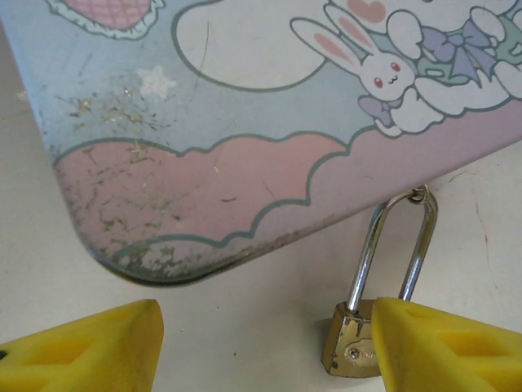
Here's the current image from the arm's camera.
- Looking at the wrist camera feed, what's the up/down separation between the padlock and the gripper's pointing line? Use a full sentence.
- The up/down offset of the padlock from the tool axis, in the tool frame, is 28 mm down.
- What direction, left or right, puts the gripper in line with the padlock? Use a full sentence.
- With the gripper as reference, the padlock sits to the right.
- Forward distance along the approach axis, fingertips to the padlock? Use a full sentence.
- Projected onto the approach axis, the distance from the fingertips to the padlock comes to 9 mm.
